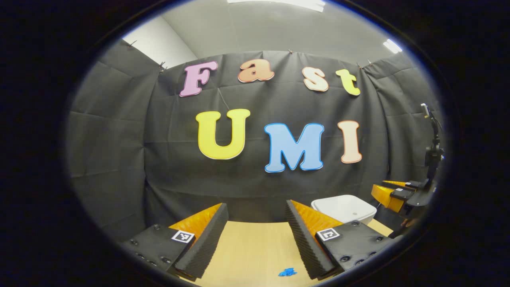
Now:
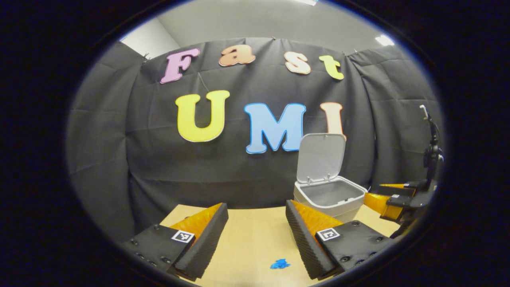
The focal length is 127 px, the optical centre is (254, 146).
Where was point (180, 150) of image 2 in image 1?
[199, 165]
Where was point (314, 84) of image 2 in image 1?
[332, 102]
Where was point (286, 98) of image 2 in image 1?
[305, 118]
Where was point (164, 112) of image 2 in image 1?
[184, 126]
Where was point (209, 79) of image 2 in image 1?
[229, 96]
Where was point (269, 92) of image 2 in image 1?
[288, 111]
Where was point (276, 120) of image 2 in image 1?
[295, 141]
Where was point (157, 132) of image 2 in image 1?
[177, 146]
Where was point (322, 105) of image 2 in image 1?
[339, 124]
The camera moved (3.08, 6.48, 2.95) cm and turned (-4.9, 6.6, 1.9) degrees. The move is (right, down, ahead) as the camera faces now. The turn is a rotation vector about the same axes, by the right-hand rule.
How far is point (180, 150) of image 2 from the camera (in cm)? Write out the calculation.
In image 1: (199, 165)
Lens distortion: too large to triangulate
Estimated depth ≈ 72.3 cm
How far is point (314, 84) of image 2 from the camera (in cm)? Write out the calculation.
In image 1: (332, 102)
Lens distortion: too large to triangulate
Estimated depth ≈ 80.2 cm
